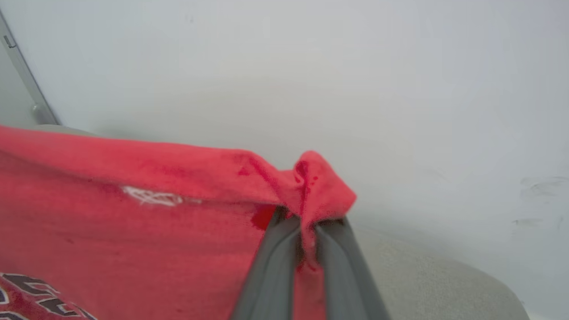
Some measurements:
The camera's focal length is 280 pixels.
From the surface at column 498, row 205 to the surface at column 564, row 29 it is 33.2 centimeters.
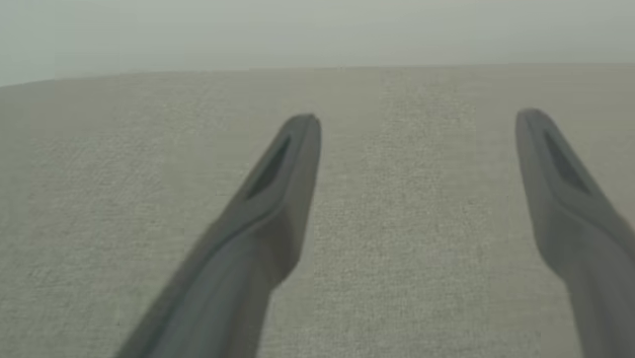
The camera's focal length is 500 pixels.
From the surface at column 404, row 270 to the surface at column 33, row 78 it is 66.7 centimeters.
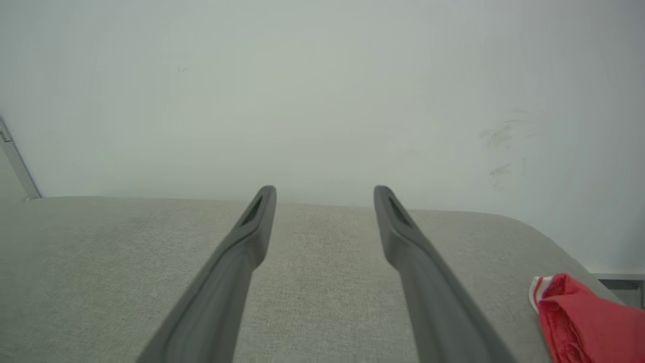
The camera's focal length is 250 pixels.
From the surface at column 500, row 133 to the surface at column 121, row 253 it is 75.2 centimeters.
